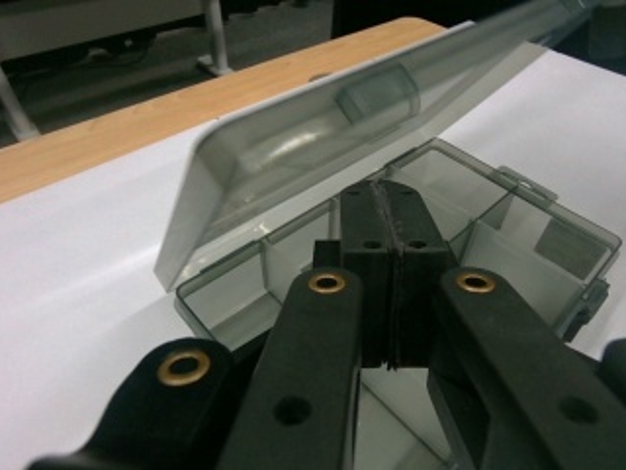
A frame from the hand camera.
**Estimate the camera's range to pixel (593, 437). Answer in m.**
0.043

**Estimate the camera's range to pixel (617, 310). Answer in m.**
0.238

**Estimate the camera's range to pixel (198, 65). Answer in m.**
1.917

